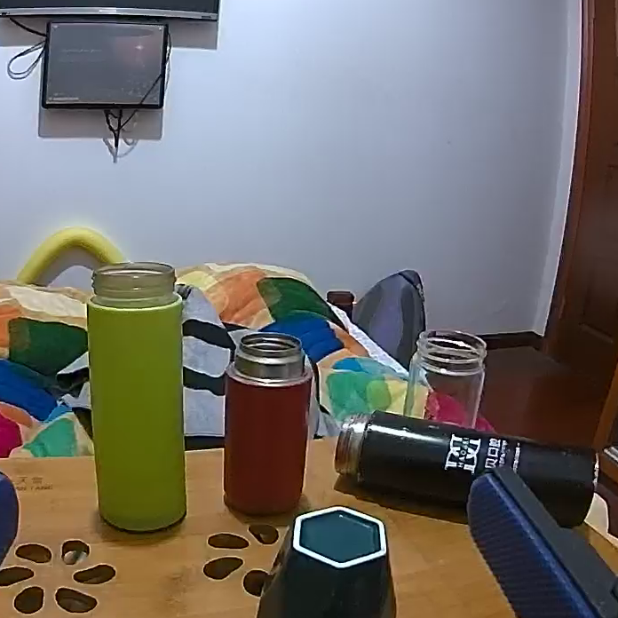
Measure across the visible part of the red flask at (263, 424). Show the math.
True span ≈ 6.2 cm
Edges: (225, 423), (313, 426)
Span in the image = √((313 − 225)² + (426 − 423)²) = 88 px
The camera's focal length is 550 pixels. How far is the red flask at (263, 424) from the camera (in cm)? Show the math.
Distance = focal length × true span / span in the image = 550 × 6.2 / 88 = 38.8 cm
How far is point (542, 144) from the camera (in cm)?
223.0
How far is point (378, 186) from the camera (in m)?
2.06
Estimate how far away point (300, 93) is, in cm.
185.7
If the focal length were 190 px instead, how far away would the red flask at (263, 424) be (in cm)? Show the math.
Distance = focal length × true span / span in the image = 190 × 6.2 / 88 = 13.4 cm
